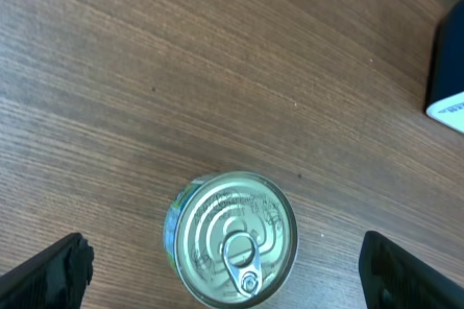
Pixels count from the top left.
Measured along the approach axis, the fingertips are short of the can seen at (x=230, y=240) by 0.070 m.
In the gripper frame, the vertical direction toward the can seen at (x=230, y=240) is down.
